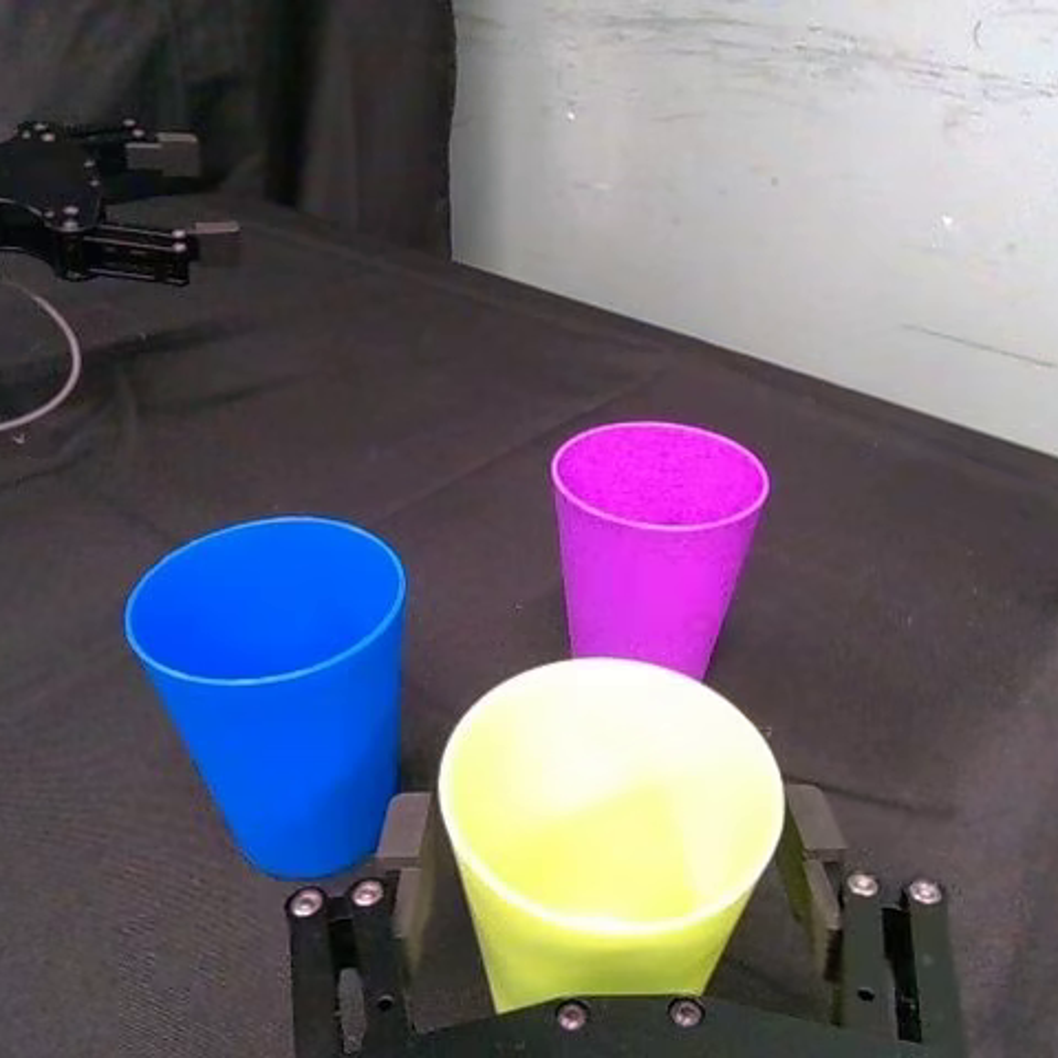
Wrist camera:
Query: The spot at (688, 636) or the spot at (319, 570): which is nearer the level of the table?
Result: It's the spot at (688, 636).
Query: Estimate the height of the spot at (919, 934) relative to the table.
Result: Its height is 92 millimeters.
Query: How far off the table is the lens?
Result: The camera is at 210 millimeters.
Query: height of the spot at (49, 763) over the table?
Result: Its height is 0 millimeters.
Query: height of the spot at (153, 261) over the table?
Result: It's 92 millimeters up.
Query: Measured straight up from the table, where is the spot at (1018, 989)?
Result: Its height is 0 millimeters.
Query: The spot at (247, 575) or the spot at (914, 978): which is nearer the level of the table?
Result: The spot at (247, 575) is lower.
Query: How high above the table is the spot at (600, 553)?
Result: Its height is 67 millimeters.
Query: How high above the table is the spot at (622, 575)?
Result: It's 62 millimeters up.
